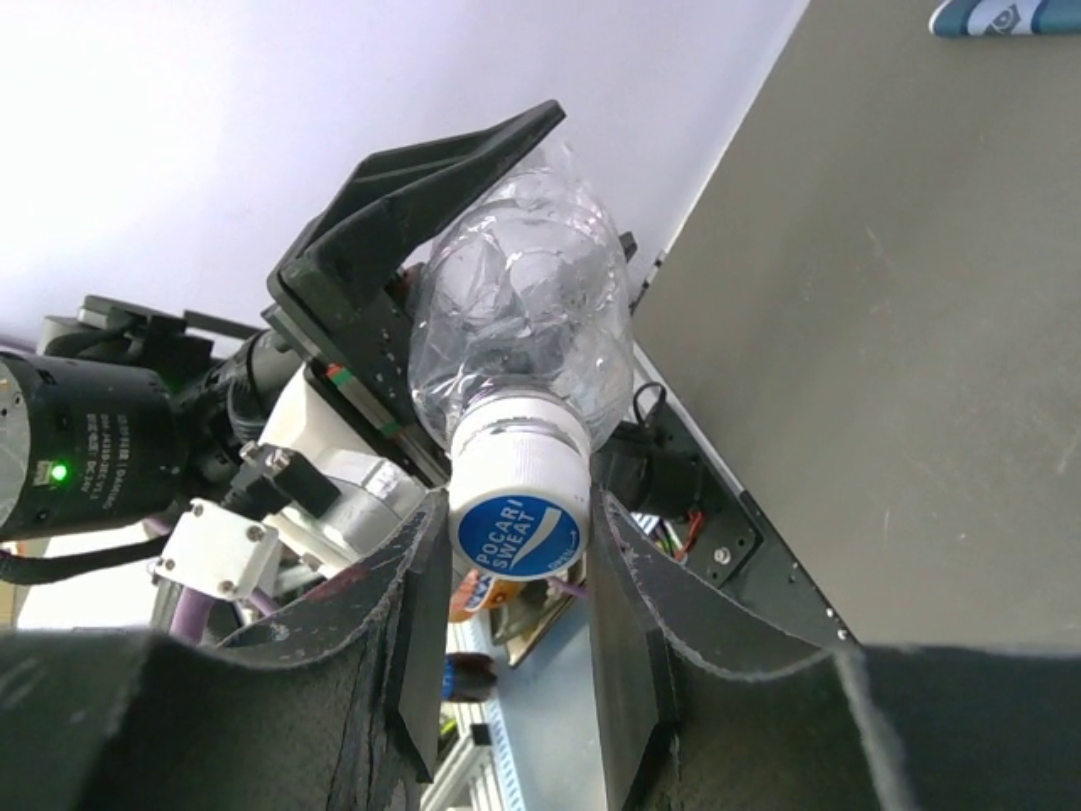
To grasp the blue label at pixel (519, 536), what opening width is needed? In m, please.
Maybe 0.025 metres.
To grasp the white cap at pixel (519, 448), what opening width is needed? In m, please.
Maybe 0.028 metres.
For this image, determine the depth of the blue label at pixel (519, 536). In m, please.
Roughly 0.132 metres from the viewpoint.
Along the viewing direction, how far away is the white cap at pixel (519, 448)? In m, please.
0.132 metres.
